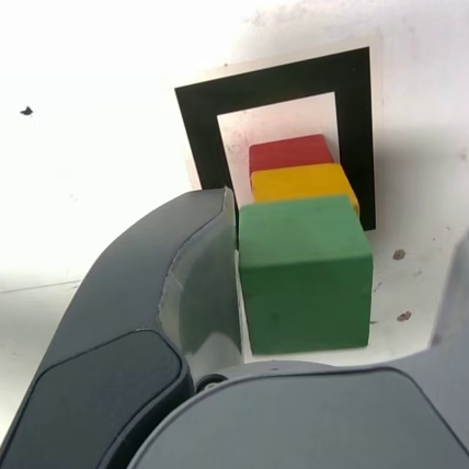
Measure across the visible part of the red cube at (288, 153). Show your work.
Physical size ≈ 4.0 cm
Endpoints: (249, 159), (328, 148)
Size in the image = √((328 - 249)² + (159 - 148)²) = 80 px
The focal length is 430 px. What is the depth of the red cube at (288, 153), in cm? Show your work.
Depth = focal length × physical size / size in the image = 430 × 4.0 / 80 = 21.5 cm
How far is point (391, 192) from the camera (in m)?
0.246
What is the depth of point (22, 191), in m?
0.252
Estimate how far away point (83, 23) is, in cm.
20.1
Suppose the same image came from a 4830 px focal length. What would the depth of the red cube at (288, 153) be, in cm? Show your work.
Depth = focal length × physical size / size in the image = 4830 × 4.0 / 80 = 241.5 cm
